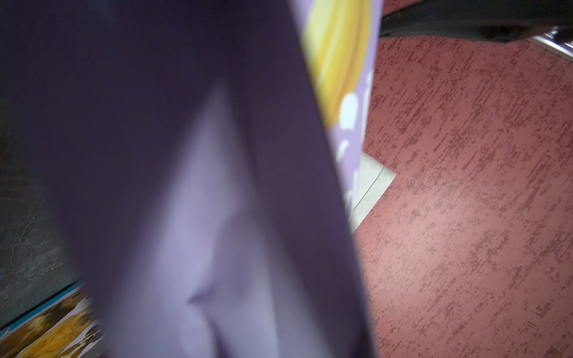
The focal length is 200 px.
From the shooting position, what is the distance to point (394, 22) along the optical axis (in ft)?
0.302

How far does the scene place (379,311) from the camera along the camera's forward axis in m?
0.594

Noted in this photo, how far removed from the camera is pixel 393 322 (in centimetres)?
58.6

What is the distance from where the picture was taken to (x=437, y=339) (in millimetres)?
563

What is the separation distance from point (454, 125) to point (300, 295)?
2.331 ft

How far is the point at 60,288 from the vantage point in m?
0.221

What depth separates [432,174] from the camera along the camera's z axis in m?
0.585

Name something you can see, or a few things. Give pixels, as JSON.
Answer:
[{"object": "pouch", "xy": [186, 155]}]

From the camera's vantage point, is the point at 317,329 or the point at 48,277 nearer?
the point at 317,329

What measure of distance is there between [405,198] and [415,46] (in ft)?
1.429

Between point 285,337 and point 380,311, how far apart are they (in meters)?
0.651

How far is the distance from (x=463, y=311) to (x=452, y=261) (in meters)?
0.128

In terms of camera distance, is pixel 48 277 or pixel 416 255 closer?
pixel 48 277

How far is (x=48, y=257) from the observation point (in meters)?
0.189

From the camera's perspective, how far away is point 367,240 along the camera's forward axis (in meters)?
0.611

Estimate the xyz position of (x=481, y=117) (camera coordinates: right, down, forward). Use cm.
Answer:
(56.3, -15.2, 56.8)

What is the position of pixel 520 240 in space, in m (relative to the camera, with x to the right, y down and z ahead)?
(0.634, 0.164, 0.536)

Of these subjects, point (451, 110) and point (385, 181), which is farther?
point (451, 110)
